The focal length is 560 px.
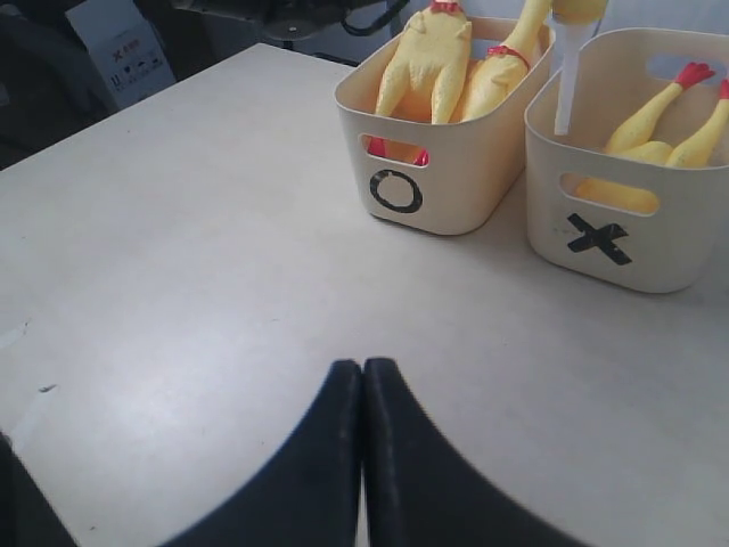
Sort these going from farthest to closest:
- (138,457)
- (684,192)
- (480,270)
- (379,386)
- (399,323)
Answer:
(480,270) > (399,323) > (138,457) > (684,192) > (379,386)

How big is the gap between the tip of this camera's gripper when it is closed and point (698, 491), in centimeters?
36.4

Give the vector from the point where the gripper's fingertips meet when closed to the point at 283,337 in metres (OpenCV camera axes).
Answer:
(-0.075, 0.051, 0.412)

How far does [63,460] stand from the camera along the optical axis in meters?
0.468

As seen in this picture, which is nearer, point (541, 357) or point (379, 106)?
point (541, 357)

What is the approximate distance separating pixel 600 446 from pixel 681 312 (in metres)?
0.155

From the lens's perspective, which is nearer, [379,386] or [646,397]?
[379,386]

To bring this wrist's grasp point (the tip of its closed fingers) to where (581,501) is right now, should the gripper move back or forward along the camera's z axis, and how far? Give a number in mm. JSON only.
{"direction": "forward", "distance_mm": 263}

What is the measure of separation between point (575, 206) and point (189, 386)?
373mm

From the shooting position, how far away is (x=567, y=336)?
48.5cm

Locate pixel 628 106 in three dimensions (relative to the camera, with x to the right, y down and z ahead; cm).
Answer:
(29.3, -15.9, 62.5)

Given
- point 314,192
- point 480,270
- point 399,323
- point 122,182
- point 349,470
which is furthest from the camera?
point 122,182

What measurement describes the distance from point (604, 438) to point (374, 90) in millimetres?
424

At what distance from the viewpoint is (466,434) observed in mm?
431

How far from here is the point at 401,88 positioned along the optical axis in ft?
2.038

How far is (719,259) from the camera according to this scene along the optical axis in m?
0.525

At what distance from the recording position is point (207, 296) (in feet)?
1.936

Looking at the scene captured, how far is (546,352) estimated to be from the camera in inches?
18.75

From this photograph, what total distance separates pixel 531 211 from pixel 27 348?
20.38 inches

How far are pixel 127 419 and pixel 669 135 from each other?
590 millimetres

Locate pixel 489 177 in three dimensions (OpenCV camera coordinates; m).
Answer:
(0.130, -0.075, 0.576)

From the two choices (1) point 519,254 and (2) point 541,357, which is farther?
(1) point 519,254

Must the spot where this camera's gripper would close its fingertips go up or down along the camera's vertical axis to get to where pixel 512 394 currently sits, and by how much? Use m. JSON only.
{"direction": "down", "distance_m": 0.084}

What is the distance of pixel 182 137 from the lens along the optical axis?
866 millimetres

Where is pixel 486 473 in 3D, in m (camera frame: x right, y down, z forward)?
(0.089, 0.161, 0.407)

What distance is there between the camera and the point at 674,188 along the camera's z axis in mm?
415

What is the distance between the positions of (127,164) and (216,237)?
264 mm
